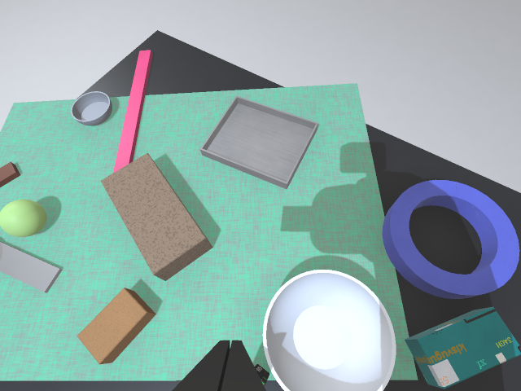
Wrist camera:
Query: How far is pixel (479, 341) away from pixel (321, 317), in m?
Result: Roughly 0.12 m.
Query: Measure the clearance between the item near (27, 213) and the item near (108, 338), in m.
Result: Roughly 0.12 m.
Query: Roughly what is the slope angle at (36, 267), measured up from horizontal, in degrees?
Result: Roughly 0 degrees.
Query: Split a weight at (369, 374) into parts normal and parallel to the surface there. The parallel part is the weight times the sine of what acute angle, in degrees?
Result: Roughly 59 degrees.
